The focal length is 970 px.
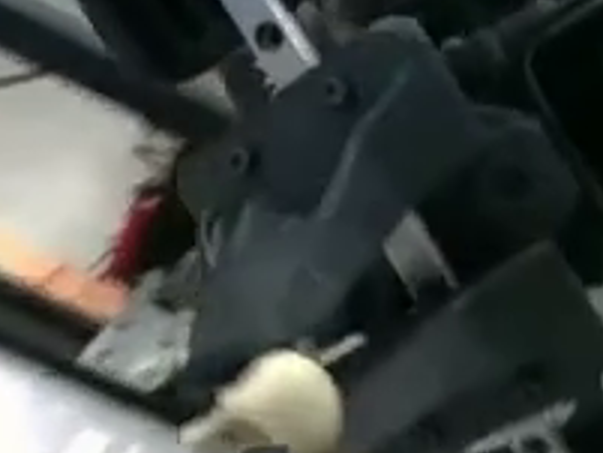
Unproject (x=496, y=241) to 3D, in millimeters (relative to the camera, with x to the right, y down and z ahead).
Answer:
(39, 3, 191)

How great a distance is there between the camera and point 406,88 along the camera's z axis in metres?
0.171

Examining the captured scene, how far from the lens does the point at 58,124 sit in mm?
3984

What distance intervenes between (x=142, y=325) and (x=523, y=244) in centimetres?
50.3

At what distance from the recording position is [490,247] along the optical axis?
0.191m

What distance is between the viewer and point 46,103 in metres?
4.153

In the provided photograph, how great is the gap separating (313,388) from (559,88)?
98 millimetres

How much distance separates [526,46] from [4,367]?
46.1 cm

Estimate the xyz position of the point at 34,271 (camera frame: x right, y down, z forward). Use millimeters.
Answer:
(-188, 34, 706)

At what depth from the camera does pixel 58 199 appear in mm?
3223

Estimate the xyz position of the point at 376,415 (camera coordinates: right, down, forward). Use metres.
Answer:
(0.012, 0.030, 0.150)

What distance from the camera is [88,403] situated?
23.22 inches

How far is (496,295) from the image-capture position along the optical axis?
17.1cm

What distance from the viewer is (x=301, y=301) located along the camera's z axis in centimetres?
14.4

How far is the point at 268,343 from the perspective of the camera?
0.450 feet
